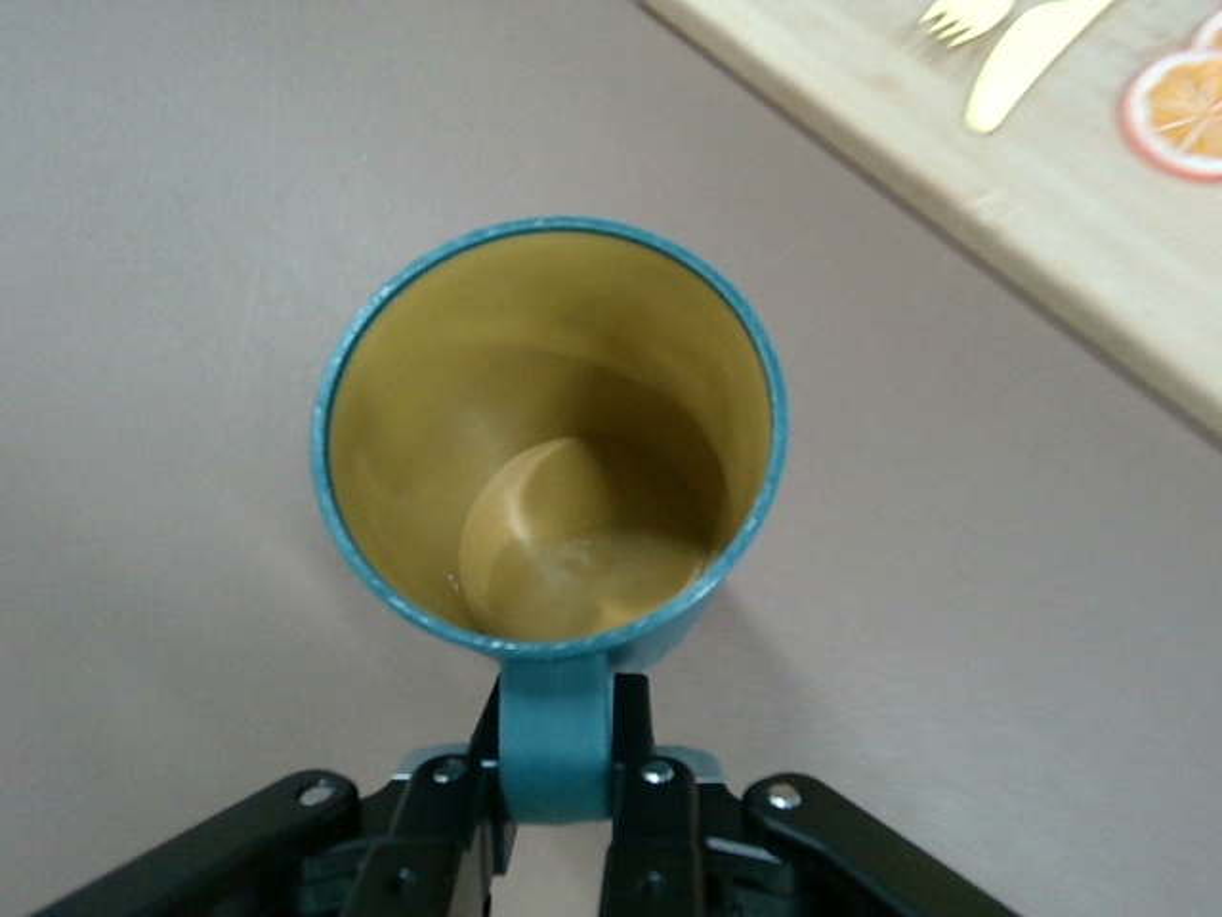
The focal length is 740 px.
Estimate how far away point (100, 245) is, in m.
0.293
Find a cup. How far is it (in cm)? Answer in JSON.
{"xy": [548, 434], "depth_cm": 19.8}
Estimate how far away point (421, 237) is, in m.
0.293
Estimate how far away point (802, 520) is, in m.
0.254
